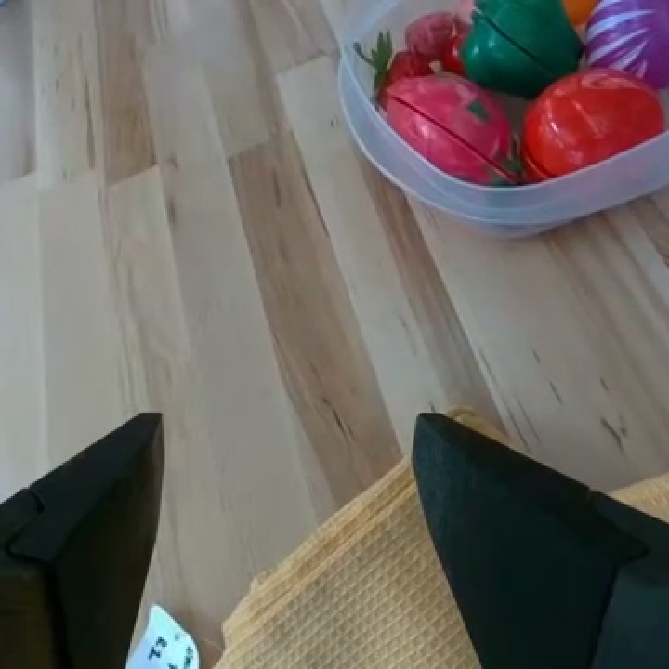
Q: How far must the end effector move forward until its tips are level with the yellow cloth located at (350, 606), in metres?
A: 0.073
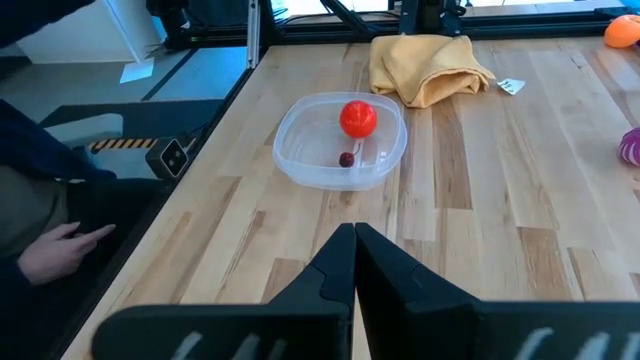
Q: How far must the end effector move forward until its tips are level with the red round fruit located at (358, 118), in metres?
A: 0.365
